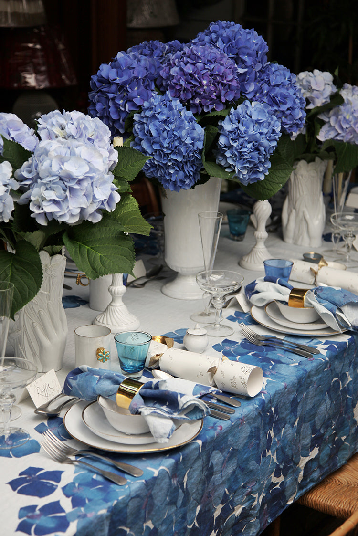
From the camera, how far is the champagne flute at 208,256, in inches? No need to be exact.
It's roughly 92 inches from the lens.
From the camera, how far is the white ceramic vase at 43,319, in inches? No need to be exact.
It's roughly 77 inches from the lens.
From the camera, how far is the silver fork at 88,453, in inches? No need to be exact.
It's roughly 67 inches from the lens.
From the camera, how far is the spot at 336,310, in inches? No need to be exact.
It's roughly 88 inches from the lens.
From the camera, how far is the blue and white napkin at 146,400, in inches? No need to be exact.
It's roughly 70 inches from the lens.
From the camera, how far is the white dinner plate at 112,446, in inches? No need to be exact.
It's roughly 67 inches from the lens.
